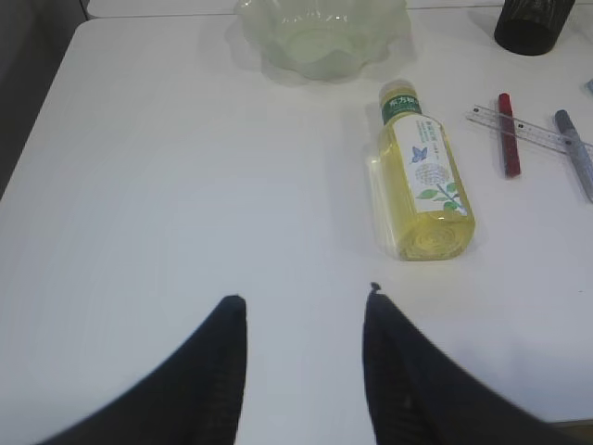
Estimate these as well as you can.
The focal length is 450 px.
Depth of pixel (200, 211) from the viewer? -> Approximately 44.6 centimetres
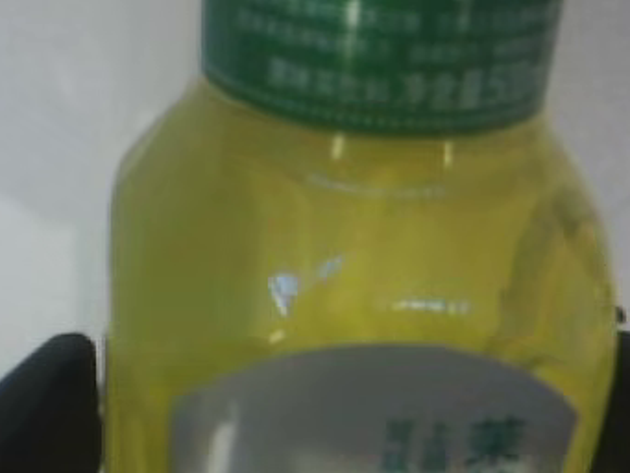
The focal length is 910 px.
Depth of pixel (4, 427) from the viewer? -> Approximately 9.5 centimetres
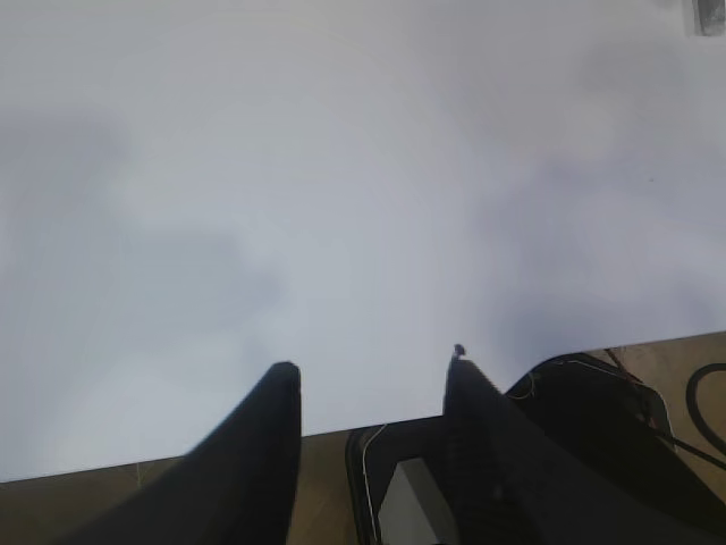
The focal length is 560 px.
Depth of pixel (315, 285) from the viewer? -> Approximately 33.8 centimetres
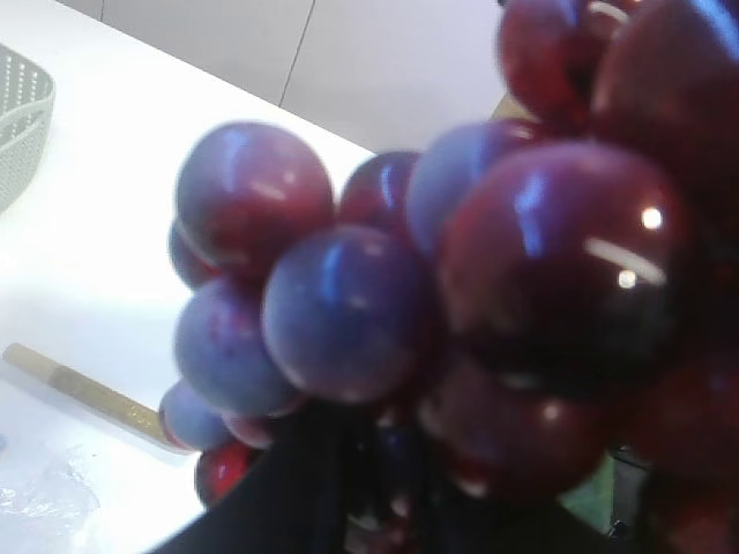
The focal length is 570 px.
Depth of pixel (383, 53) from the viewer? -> Approximately 82.1 centimetres
